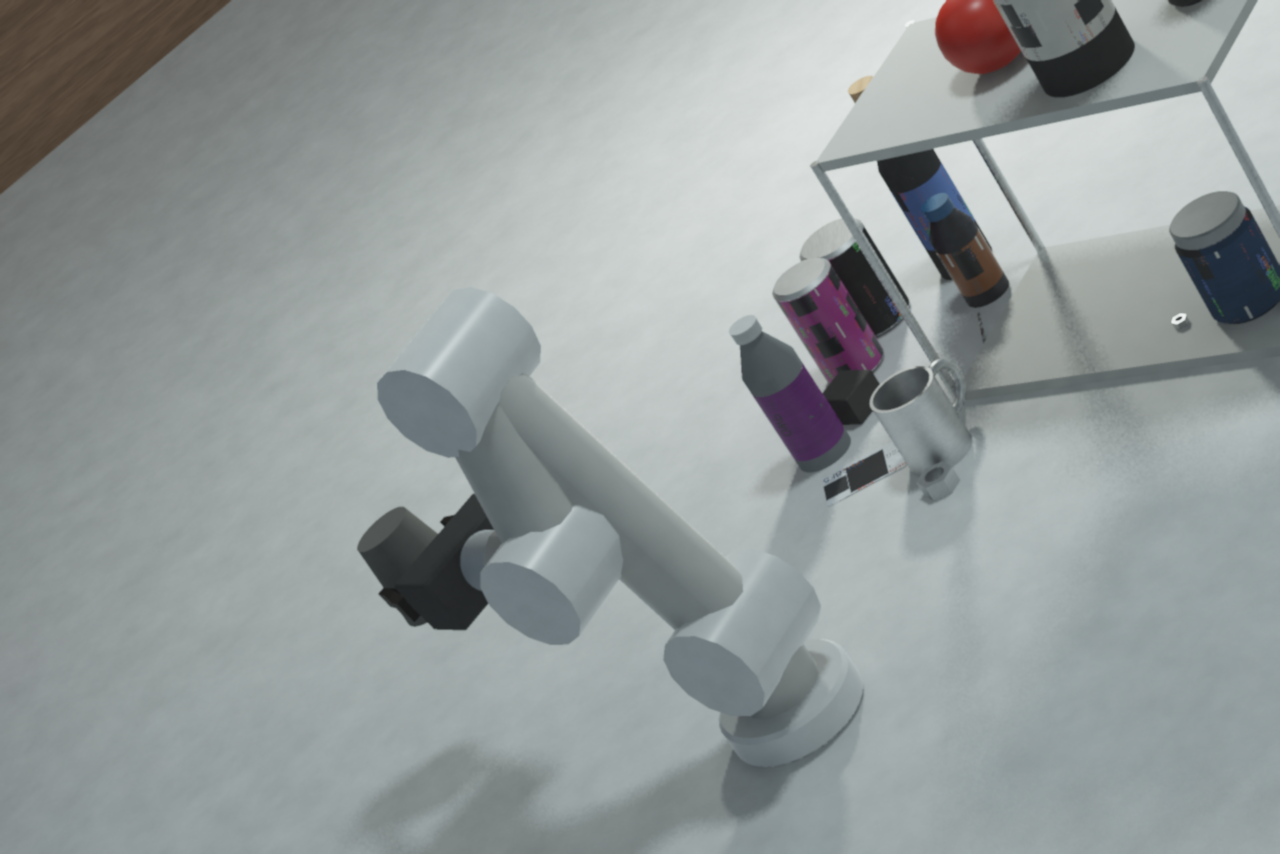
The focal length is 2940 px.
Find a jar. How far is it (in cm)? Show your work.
Position in the image: (1227, 257)
Edges: (1196, 199), (1259, 316)
Apparent span = sqrt((1259 - 1196)^2 + (316 - 199)^2) = 133 px
Physical span ≈ 11.9 cm
Distance from the camera = focal length * physical span / apparent span = 2940 * 11.9 / 133 = 263.1 cm
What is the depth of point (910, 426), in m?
2.726
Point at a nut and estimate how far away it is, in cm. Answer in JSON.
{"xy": [938, 481], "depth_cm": 270.9}
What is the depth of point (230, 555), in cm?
345.0
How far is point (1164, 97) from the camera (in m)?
2.463
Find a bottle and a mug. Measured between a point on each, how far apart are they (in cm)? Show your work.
Bottle: at (964, 252), depth ≈ 292.4 cm
Mug: at (923, 415), depth ≈ 272.2 cm
Offset across the image ≈ 17.3 cm
Depth offset = 292.4 - 272.2 = 20.2 cm
Total distance = sqrt(offset across the image^2 + depth offset^2) = sqrt(17.3^2 + 20.2^2) = 26.6 cm
